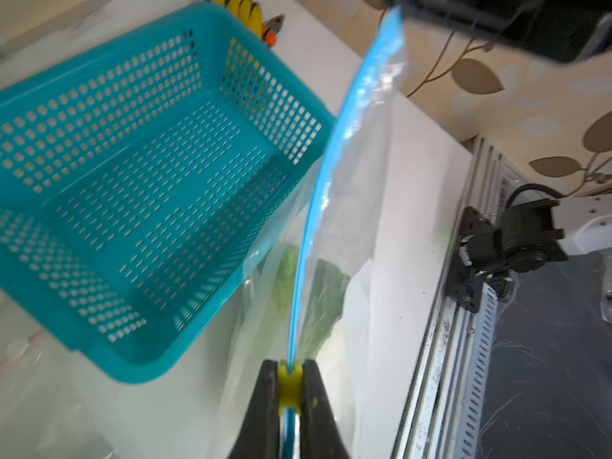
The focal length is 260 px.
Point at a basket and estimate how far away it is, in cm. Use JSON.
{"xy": [108, 180], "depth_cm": 32.9}
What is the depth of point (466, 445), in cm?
38.0
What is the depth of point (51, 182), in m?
0.292
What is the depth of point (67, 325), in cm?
19.4
